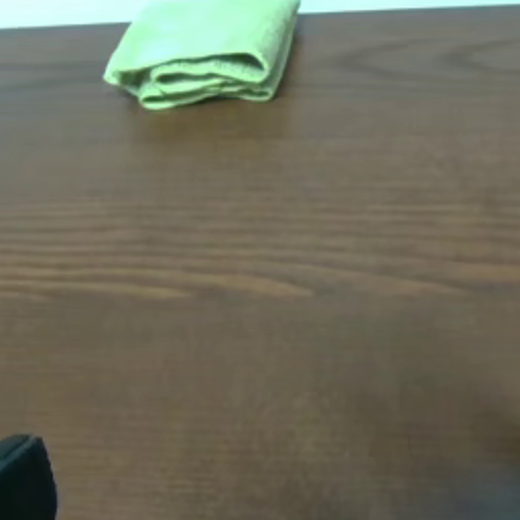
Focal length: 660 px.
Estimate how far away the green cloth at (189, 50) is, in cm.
47.0
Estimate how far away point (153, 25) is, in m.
0.49
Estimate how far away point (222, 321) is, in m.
0.32
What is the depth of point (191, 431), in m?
0.27
